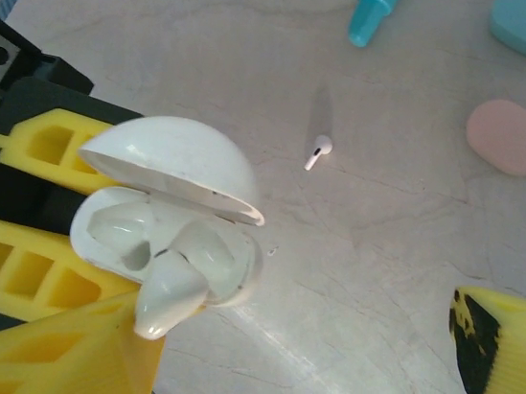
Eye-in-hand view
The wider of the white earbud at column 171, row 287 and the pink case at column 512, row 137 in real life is the pink case.
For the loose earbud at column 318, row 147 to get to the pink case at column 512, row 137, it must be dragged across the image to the right.
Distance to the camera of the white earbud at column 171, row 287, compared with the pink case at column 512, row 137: closer.
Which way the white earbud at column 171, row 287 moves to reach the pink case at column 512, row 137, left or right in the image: right.
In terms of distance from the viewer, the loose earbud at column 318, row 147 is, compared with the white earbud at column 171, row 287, farther.
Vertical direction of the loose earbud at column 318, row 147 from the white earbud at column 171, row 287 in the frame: up
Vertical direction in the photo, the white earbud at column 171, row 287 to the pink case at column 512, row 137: up.
